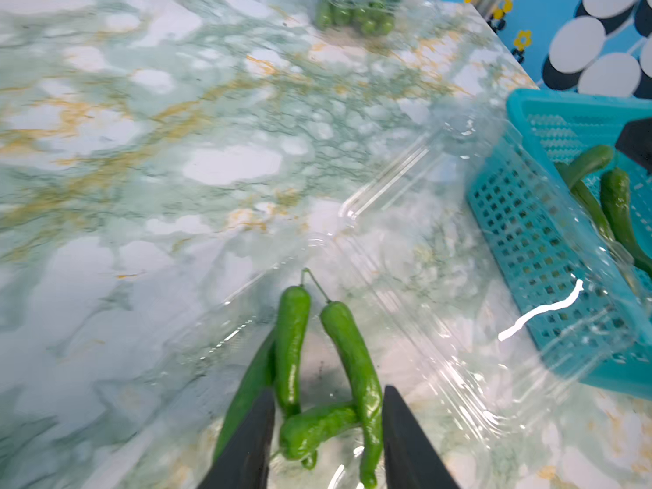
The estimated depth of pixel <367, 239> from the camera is 0.274 m.
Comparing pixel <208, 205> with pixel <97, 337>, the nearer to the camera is pixel <97, 337>.
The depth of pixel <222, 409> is 0.190 m.
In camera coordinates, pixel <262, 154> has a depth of 0.272 m.
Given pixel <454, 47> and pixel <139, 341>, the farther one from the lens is pixel <454, 47>.
